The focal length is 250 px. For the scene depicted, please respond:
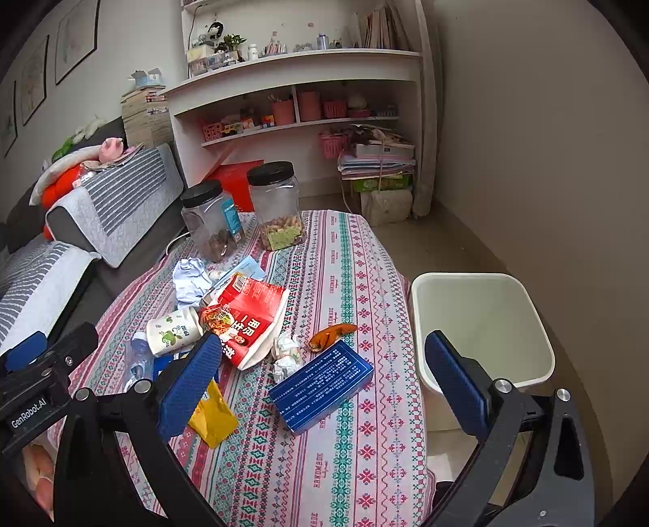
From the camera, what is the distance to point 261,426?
23.8 centimetres

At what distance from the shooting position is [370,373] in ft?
0.823

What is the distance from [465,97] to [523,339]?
83.0cm

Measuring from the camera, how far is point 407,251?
903 millimetres

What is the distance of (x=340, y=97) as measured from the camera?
102.0cm

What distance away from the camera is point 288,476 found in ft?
0.613

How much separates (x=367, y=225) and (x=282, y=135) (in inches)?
35.50

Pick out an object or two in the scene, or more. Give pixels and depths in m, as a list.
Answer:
- orange peel [330, 335]: 0.313 m
- white bin [482, 324]: 0.434 m
- blue box [320, 391]: 0.232 m

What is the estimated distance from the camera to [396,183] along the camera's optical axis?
0.971m

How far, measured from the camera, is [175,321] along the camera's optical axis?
0.312 metres

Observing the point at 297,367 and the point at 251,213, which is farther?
the point at 251,213

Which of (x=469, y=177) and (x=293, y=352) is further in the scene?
(x=469, y=177)

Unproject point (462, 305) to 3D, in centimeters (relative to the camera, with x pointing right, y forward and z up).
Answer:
(26.4, 42.4, -7.9)

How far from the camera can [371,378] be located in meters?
0.266

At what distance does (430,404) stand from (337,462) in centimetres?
14.0

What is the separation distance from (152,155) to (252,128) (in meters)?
0.497

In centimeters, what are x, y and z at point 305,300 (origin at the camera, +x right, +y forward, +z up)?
(-3.1, 39.6, -5.8)
